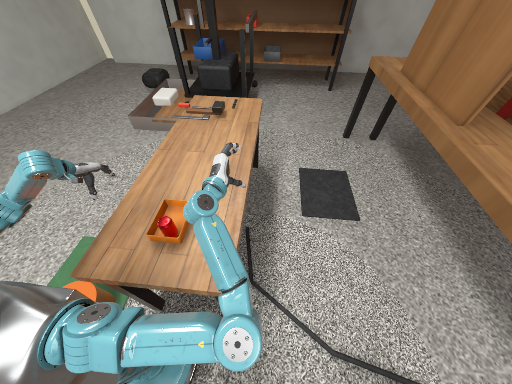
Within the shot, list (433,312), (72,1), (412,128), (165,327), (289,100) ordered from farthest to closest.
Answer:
(72,1), (289,100), (412,128), (433,312), (165,327)

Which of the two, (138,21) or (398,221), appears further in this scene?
(138,21)

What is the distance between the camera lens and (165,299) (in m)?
1.56

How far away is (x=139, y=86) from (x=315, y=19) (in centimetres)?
378.7

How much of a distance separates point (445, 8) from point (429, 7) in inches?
152.79

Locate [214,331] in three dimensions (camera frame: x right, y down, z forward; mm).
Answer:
(-80, 269, 382)

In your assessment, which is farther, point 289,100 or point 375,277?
point 289,100

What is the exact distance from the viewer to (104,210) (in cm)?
211.5

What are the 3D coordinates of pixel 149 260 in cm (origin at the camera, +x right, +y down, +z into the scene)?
(-48.6, 31.3, 90.3)

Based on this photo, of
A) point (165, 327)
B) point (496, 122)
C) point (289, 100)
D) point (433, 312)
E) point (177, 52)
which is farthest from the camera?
point (289, 100)

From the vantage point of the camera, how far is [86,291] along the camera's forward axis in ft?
4.40

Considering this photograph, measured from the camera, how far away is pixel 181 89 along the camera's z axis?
3685mm

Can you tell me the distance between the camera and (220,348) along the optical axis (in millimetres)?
367

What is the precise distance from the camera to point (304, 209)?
2114mm

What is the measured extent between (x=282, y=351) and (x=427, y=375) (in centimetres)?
93.8

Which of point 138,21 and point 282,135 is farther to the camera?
point 138,21

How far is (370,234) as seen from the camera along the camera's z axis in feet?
6.39

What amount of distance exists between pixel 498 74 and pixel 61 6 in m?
7.10

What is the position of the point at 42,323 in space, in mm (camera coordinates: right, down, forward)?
(-397, 245, 368)

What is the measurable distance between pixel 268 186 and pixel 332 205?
0.74 meters

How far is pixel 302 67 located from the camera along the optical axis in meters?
4.88

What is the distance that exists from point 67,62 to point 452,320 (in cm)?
746.1

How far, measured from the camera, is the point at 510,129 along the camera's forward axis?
127.6cm
